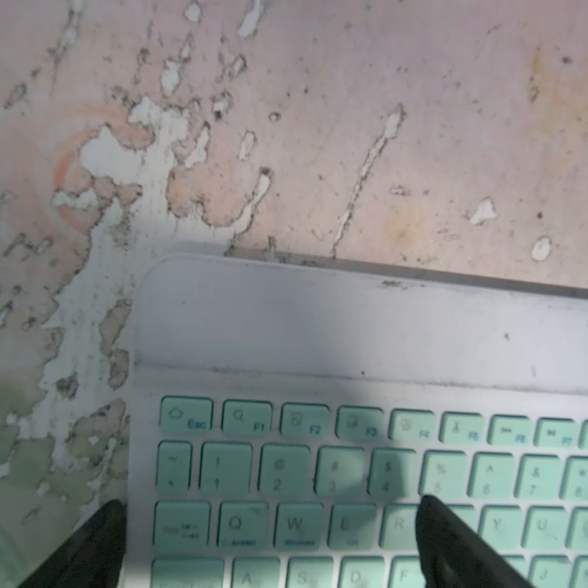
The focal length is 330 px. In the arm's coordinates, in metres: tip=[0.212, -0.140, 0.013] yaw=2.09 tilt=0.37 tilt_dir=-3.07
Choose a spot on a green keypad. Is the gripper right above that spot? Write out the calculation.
Green keypad: pixel (358, 427)
Going straight down, the gripper lands at: (275, 492)
Gap right in the picture: about 0.024 m
Gap up in the picture: about 0.017 m
Picture right, in the arm's axes = (cos(yaw), sin(yaw)) = (cos(2.09), sin(2.09)) = (-0.496, 0.868)
Picture up, in the arm's axes = (-sin(yaw), cos(yaw)) = (-0.868, -0.496)
Move = gap right * picture right + gap up * picture up = 0.024 * (-0.496, 0.868) + 0.017 * (-0.868, -0.496) = (-0.027, 0.012) m
New position = tip + move = (0.212, -0.140) + (-0.027, 0.012) = (0.185, -0.128) m
Length of the move = sqrt((-0.027)^2 + 0.012^2) = 0.030 m
Lined up (within 0.02 m)? 0.030 >= 0.02, so no
